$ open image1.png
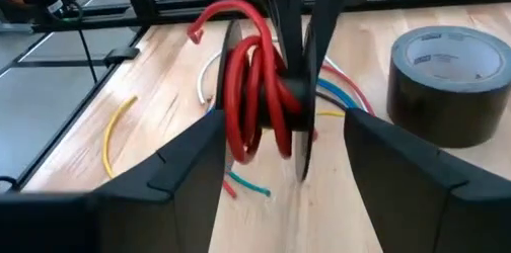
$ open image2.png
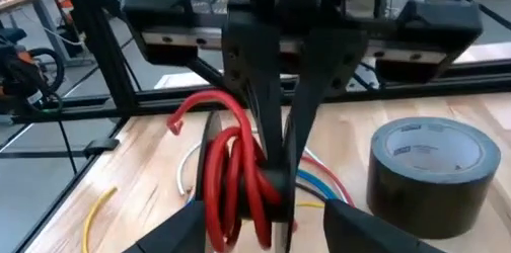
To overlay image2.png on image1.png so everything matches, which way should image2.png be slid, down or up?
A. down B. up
B
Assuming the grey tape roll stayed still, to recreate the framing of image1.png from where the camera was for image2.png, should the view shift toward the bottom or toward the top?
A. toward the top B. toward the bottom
B
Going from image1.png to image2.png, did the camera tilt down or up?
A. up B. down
A
